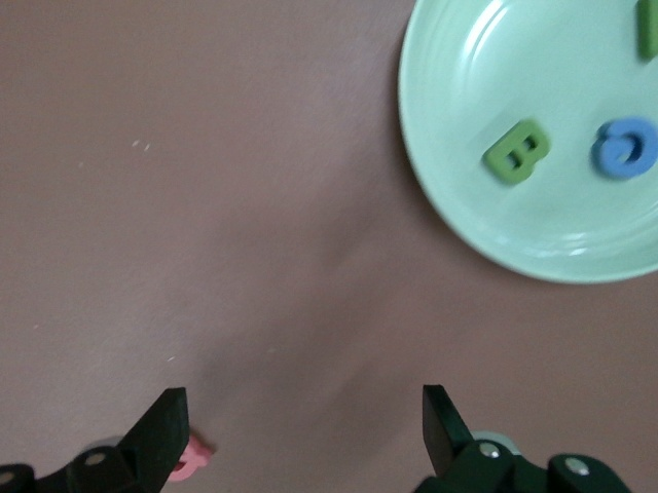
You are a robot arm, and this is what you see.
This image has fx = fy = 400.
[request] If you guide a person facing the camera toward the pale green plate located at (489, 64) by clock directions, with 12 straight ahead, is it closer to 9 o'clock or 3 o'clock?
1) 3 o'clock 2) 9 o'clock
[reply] 2
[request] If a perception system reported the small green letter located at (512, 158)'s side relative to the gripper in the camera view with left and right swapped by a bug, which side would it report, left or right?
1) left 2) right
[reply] 1
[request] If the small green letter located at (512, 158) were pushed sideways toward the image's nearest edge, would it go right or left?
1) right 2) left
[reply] 1
